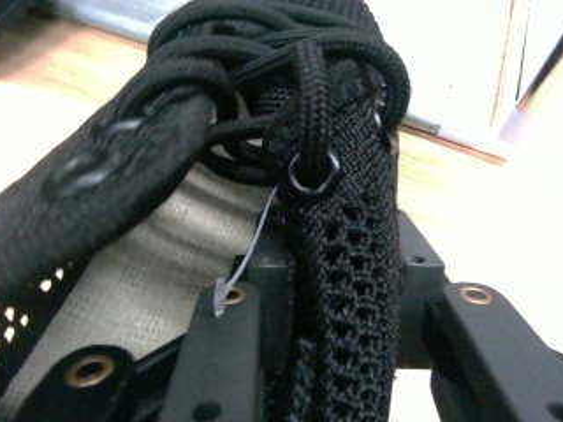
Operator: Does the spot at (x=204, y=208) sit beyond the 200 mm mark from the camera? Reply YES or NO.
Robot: NO
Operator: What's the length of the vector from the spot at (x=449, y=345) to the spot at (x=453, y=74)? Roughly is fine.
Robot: roughly 18 cm
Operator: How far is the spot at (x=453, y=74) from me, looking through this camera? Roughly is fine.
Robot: roughly 21 cm
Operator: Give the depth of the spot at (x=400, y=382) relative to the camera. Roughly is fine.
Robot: roughly 11 cm
